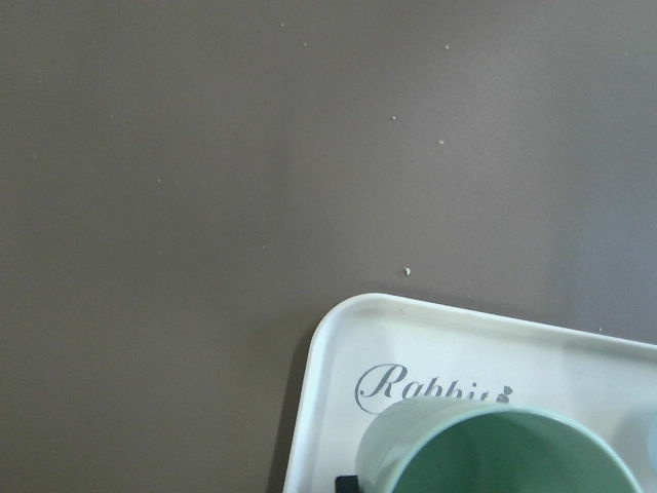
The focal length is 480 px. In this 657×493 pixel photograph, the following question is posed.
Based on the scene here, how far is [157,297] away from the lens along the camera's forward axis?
0.25 metres

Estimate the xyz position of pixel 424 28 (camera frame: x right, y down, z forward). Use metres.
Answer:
(0.059, -0.136, 0.293)

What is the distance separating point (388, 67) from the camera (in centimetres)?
28.5

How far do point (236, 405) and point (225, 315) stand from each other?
46mm

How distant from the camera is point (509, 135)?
0.29m

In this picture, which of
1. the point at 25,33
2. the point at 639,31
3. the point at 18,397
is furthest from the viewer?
the point at 639,31

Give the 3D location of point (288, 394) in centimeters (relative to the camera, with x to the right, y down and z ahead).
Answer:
(-2.1, 7.6, 24.9)

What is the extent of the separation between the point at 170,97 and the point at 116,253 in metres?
0.09

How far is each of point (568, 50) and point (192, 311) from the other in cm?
28.2

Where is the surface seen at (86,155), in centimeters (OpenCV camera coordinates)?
(-12.8, -4.9, 25.1)

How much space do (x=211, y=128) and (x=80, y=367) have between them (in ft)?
0.46

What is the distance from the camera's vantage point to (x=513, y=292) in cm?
27.6

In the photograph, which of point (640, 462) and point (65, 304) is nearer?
point (65, 304)

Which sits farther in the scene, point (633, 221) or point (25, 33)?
point (633, 221)

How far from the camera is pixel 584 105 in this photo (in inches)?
11.90

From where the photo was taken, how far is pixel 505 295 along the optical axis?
27.5 cm

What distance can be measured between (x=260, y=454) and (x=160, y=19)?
24.3cm

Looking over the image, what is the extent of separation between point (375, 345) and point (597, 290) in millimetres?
141

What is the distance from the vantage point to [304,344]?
0.835ft

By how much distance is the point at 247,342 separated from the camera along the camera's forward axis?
0.25m

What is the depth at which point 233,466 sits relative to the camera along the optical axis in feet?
0.79

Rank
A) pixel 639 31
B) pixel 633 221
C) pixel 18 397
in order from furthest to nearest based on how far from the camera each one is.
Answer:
pixel 639 31, pixel 633 221, pixel 18 397

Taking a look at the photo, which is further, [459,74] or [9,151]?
[459,74]
